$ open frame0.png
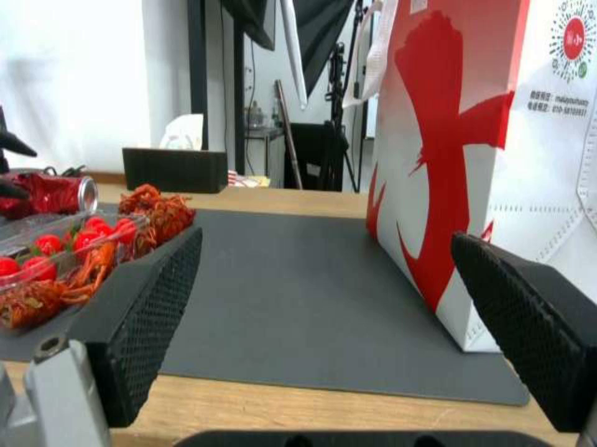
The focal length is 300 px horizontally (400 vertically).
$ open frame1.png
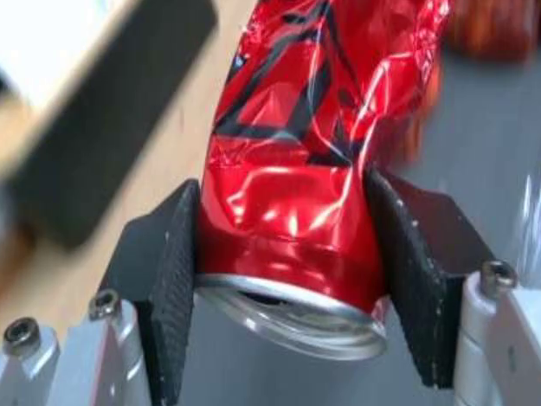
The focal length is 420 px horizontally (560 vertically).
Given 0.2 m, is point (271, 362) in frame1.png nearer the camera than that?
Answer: no
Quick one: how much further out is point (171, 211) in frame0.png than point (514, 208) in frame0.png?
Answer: Point (171, 211) in frame0.png is 0.260 m farther back.
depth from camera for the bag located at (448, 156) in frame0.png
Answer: Estimated at 0.264 m.
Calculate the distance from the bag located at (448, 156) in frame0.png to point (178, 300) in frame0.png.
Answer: Somewhere around 0.245 m.
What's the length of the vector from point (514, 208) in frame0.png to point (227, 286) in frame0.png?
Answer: roughly 0.280 m
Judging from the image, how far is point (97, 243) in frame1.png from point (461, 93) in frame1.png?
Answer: Roughly 0.286 m in a straight line.
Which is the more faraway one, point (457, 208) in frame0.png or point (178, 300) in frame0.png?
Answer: Point (457, 208) in frame0.png, I'd say.
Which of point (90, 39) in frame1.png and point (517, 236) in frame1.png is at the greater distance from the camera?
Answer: Point (90, 39) in frame1.png, it's more distant.
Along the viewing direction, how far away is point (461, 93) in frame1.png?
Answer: I'd say 0.269 m.
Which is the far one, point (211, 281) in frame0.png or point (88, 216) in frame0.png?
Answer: Point (88, 216) in frame0.png sits farther back.
